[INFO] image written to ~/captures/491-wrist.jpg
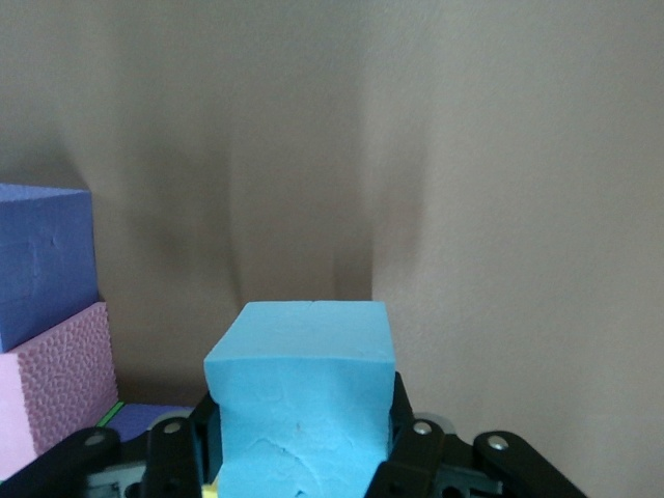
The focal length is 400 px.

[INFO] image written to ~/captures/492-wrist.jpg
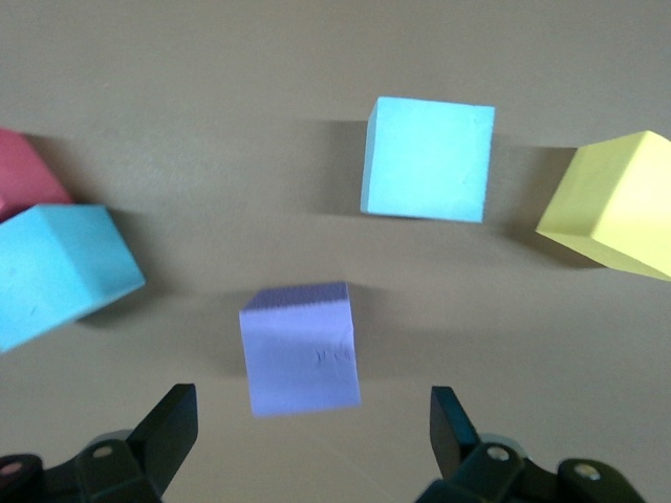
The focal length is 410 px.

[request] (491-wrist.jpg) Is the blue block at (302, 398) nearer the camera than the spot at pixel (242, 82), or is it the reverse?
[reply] blue block at (302, 398)
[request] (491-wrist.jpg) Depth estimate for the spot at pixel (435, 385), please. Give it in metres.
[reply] 0.216
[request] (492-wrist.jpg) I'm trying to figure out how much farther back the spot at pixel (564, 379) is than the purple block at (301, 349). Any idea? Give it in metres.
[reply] 0.069
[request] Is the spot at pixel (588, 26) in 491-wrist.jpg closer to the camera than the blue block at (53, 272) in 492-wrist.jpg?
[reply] yes
